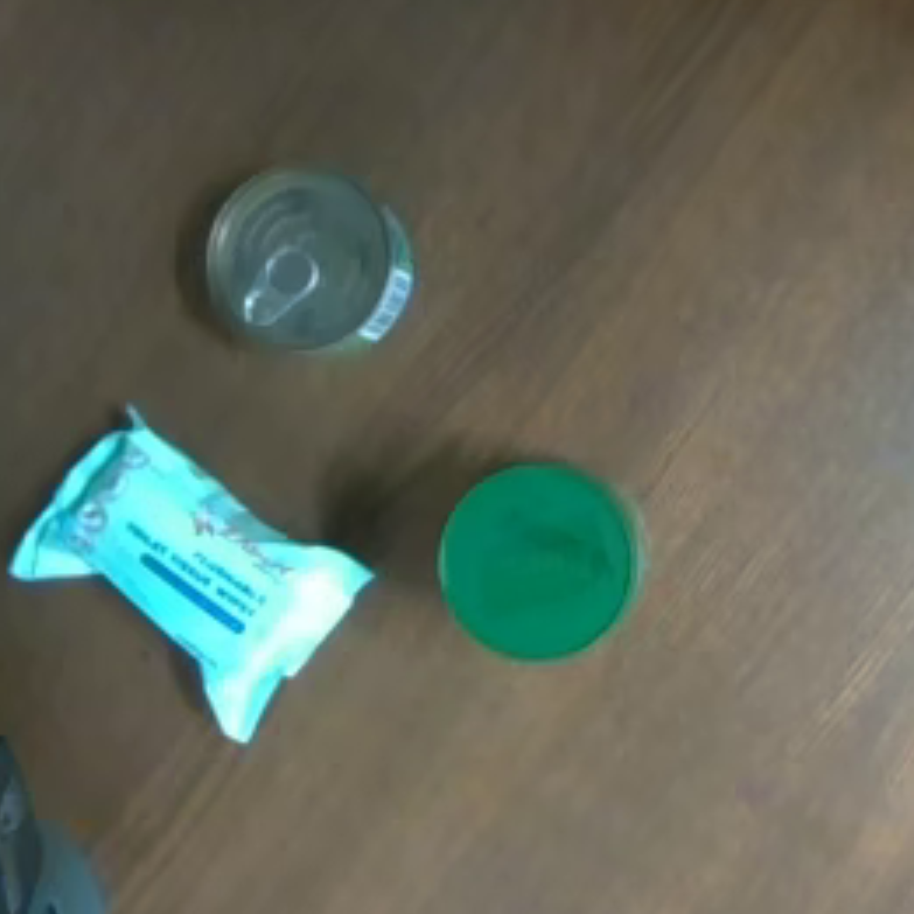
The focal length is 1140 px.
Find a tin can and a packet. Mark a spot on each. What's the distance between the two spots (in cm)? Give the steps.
Tin can: pixel (309, 257), depth ≈ 44.7 cm
Packet: pixel (246, 593), depth ≈ 43.6 cm
Offset across the image ≈ 13.2 cm
Depth offset = 44.7 - 43.6 = 1.1 cm
Distance = sqrt(offset across the image^2 + depth offset^2) = sqrt(13.2^2 + 1.1^2) = 13.2 cm
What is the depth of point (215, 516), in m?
0.445
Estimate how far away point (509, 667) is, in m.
0.460
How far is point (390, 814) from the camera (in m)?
0.460
